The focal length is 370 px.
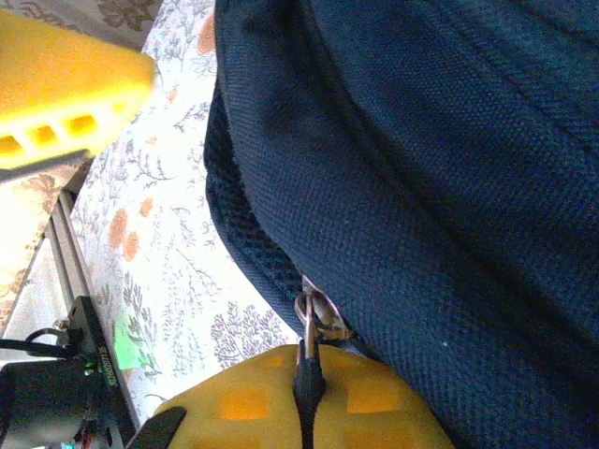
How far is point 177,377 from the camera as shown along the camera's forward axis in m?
0.245

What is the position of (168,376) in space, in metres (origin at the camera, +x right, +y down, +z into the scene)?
(-0.092, 0.105, 0.251)

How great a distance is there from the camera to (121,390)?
0.290 m

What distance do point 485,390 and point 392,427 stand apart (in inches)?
1.01

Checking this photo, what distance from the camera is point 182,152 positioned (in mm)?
303

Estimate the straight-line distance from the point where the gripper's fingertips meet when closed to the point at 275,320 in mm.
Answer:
105

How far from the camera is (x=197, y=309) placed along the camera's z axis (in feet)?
0.805

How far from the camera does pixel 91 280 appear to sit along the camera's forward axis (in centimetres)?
37.5

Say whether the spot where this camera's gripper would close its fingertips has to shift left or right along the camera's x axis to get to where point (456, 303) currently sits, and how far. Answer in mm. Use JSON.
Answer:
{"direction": "right", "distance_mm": 33}

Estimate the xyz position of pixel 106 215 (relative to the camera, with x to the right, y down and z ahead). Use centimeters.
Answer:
(-20.7, -0.9, 38.3)

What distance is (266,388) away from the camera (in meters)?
0.071

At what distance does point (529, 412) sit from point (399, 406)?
2.9 centimetres

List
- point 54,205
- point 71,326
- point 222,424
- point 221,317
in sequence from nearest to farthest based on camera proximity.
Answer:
point 222,424 → point 221,317 → point 71,326 → point 54,205

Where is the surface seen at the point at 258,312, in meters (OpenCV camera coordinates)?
(-0.025, 0.050, 0.206)

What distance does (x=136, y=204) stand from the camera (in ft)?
1.117

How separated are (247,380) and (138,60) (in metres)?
0.110

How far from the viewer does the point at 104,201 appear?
0.395m

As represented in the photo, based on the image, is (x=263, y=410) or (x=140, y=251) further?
(x=140, y=251)

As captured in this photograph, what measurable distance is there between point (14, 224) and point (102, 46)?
505 mm

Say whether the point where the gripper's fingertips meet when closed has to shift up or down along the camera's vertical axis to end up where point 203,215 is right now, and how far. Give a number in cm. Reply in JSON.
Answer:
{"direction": "up", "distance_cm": 4.2}

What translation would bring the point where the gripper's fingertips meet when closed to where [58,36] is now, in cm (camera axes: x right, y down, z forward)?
(-8.3, -9.9, 2.8)

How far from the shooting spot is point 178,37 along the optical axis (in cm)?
35.7

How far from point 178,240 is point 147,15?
1.166ft

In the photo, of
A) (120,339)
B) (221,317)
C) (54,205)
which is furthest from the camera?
(54,205)

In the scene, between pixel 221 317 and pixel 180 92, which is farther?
pixel 180 92

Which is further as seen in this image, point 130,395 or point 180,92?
point 180,92

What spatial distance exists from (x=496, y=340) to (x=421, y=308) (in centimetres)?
1.6
